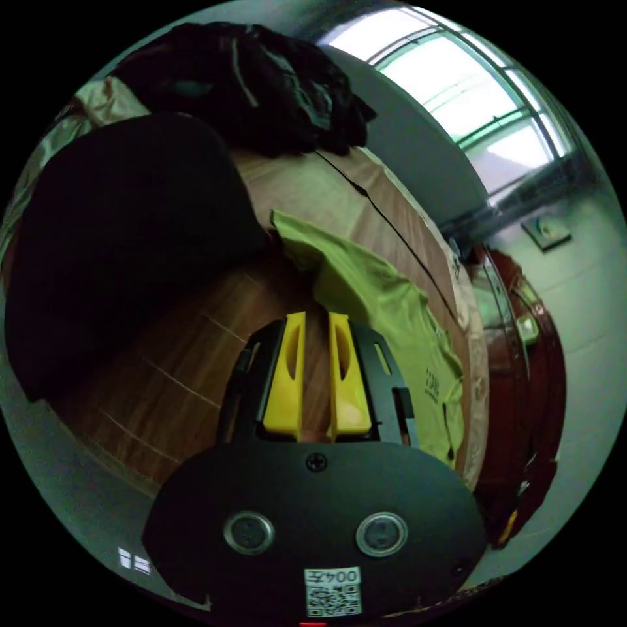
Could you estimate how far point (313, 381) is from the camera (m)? Approximately 0.266 m
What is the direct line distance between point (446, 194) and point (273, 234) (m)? Approximately 2.711 m
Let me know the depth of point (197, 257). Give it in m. Approximately 0.158 m
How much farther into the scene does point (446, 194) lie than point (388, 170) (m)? Approximately 0.551 m
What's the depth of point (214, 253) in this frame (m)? Approximately 0.174 m
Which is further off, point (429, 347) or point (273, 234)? Point (429, 347)
